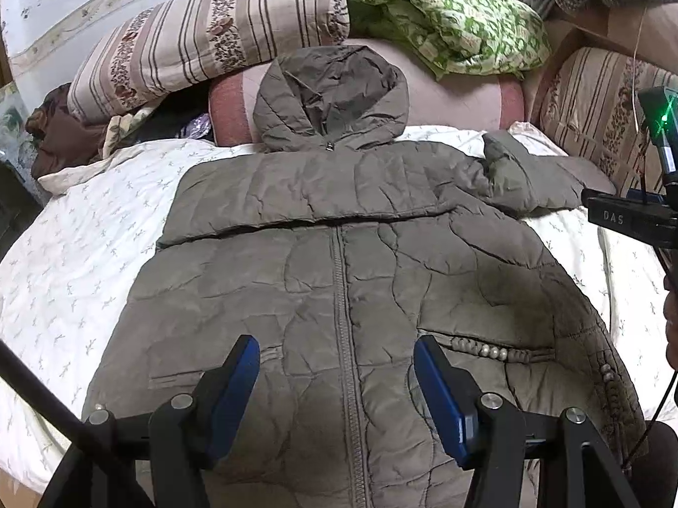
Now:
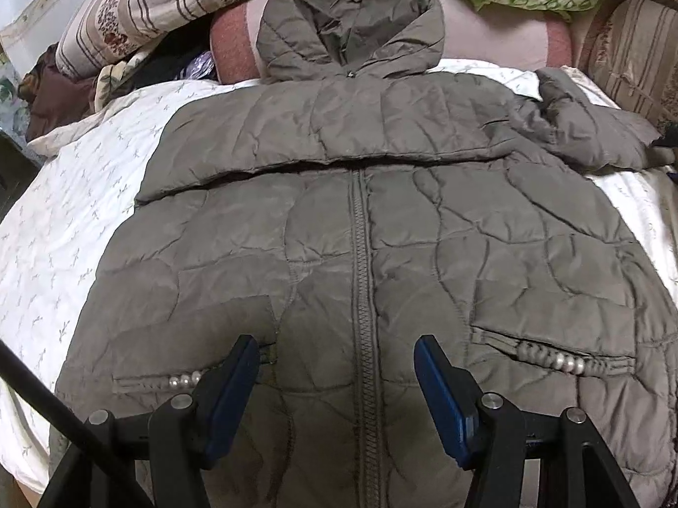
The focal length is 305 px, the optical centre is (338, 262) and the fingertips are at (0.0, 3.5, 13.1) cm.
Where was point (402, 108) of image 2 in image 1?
[371, 177]
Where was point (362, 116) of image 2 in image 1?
[340, 184]
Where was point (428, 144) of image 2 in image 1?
[389, 206]
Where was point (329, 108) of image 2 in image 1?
[315, 177]
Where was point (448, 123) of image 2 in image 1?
[405, 188]
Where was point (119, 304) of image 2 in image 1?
[152, 322]
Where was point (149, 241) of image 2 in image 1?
[175, 276]
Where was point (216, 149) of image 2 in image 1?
[228, 207]
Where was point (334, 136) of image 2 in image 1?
[319, 200]
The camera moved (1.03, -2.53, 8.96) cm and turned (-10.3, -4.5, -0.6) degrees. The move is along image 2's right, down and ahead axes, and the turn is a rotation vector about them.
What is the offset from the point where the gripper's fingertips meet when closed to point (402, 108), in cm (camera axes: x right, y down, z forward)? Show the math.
In image 1: (371, 177)
Lens distortion: too large to triangulate
Estimated depth ~ 29.1 cm
Right of the camera ~ 6.9 cm
Down from the camera ~ -16.4 cm
Offset = (right, down, depth) - fingertips = (6.9, -16.4, 29.1) - (0.0, 3.5, 13.1) = (6.9, -19.9, 16.0) cm
If I closed now, would that point be between the fingertips? no
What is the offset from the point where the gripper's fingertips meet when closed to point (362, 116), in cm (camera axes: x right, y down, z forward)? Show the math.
In image 1: (340, 184)
Lens distortion: small
With the camera's turn undone = (340, 184) rotated by (10.3, 4.5, 0.6) degrees = (366, 122)
Shift in y = 122 - 116 = 6 px, too small to triangulate
Estimated depth ~ 28.3 cm
Right of the camera ~ 2.5 cm
Down from the camera ~ -14.7 cm
Offset = (right, down, depth) - fingertips = (2.5, -14.7, 28.3) - (0.0, 3.5, 13.1) = (2.5, -18.2, 15.2) cm
If I closed now, would that point be between the fingertips? no
